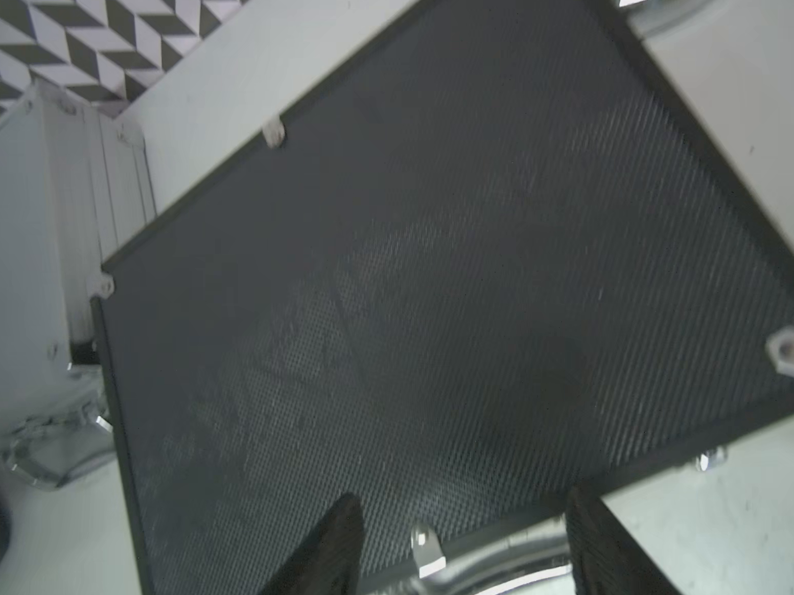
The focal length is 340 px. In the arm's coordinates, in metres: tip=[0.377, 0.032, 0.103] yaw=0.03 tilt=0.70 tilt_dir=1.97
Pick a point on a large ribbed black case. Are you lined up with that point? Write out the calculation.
Large ribbed black case: pixel (453, 308)
Where the gripper would land, going straight down: (453, 469)
Gap right in the image ≈ 0.001 m
Gap up in the image ≈ 0.056 m
Image right, in the arm's axes = (cos(yaw), sin(yaw)) = (cos(0.03), sin(0.03)) = (1.000, 0.030)
Image up, in the arm's axes = (-sin(yaw), cos(yaw)) = (-0.030, 1.000)
Move = gap right × image right + gap up × image up = 0.001 × (1.000, 0.030) + 0.056 × (-0.030, 1.000) = (-0.001, 0.056) m
Goal = tip + move = (0.377, 0.032) + (-0.001, 0.056) = (0.376, 0.088) m
Length of the move = √((-0.001)² + 0.056²) = 0.056 m
Lined up (within 0.02 m)? 0.056 ≥ 0.02, so no
